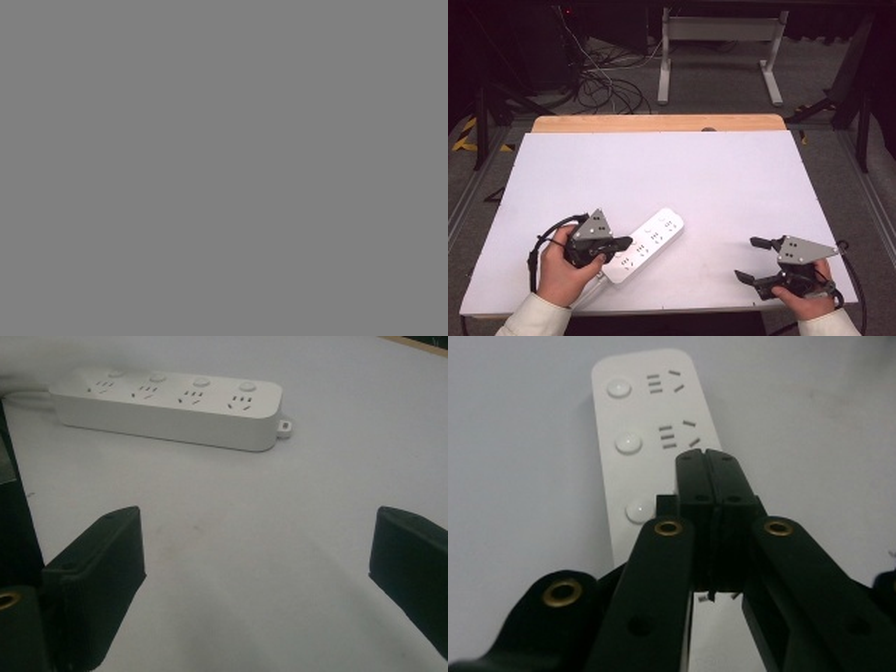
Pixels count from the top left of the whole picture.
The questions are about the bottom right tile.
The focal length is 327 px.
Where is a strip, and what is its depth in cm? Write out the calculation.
Location: (636, 408)
Edges: (600, 461), (719, 447)
Size in the image = sqrt((719 - 600)^2 + (461 - 447)^2) = 120 px
Real size: about 6.7 cm
Depth = focal length * real size / size in the image = 327 * 6.7 / 120 = 18.3 cm
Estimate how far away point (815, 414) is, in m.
0.24
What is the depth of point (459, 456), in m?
0.22
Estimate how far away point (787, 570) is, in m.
0.06
